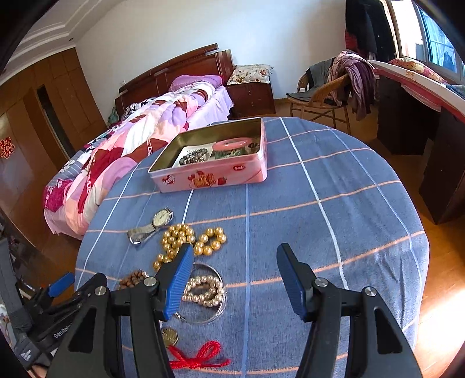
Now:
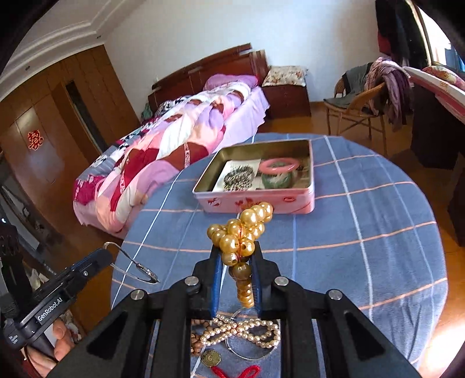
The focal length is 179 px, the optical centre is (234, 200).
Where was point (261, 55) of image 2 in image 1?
[226, 55]
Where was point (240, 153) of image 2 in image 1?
[196, 138]
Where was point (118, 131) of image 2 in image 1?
[86, 137]
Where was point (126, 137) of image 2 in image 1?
[93, 141]
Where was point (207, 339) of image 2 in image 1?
hidden
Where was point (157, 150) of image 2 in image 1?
[122, 148]
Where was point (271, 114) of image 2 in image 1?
[236, 113]
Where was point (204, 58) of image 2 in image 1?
[170, 60]
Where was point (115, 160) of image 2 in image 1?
[82, 163]
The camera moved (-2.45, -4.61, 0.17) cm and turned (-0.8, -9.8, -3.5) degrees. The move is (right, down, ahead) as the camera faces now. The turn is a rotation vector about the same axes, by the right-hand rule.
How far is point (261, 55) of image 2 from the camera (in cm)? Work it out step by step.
Same point in image 1: (226, 55)
Lens distortion: too large to triangulate
Estimated depth ≈ 160.1 cm
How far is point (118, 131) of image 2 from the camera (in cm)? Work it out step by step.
Same point in image 1: (86, 137)
Lens distortion: too large to triangulate
Estimated depth ≈ 263.4 cm
